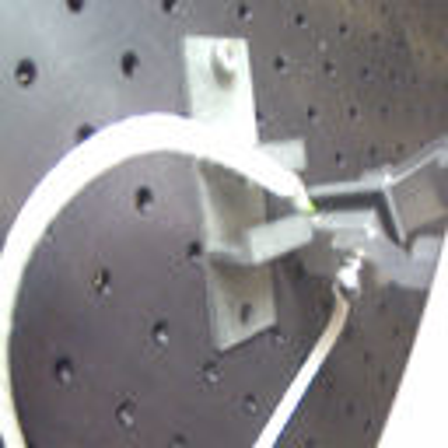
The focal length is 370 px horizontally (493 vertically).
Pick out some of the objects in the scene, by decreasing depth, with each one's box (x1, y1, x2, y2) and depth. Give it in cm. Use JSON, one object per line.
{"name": "silver screw", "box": [210, 42, 238, 80], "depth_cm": 12.6}
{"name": "gray metal bracket", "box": [182, 38, 312, 350], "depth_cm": 12.5}

